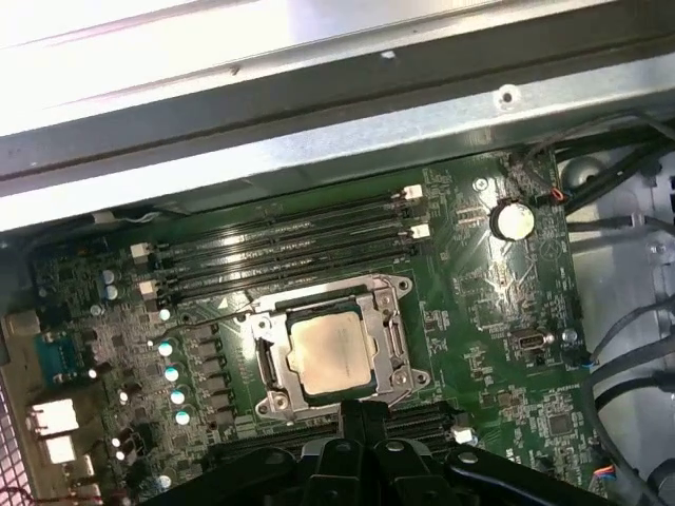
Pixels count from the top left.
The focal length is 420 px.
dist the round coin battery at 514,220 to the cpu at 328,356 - 12.9 cm.
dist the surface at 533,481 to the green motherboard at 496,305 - 15.1 cm.
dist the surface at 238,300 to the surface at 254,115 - 17.2 cm.
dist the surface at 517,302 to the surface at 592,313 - 5.5 cm.
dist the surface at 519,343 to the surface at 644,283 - 9.6 cm.
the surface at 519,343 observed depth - 23.1 cm.
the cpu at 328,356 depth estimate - 23.8 cm.
